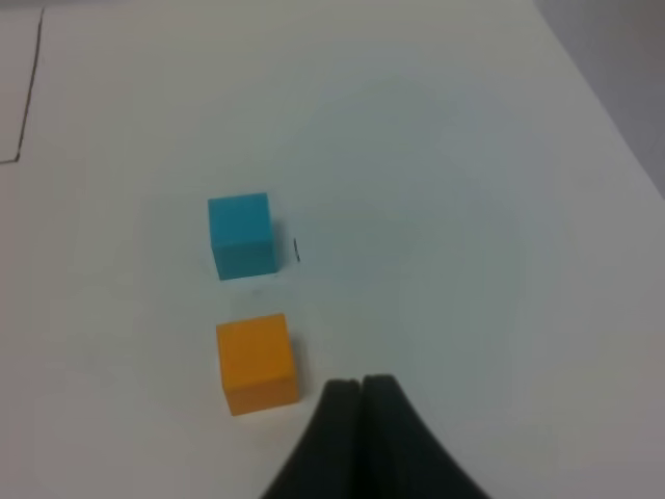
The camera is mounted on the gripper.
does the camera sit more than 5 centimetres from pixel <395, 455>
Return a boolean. true
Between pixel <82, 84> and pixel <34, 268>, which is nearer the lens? pixel <34, 268>
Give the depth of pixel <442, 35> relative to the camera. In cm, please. 59.9 centimetres
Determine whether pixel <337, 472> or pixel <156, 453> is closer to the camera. pixel <337, 472>
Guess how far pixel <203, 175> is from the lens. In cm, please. 49.0 centimetres
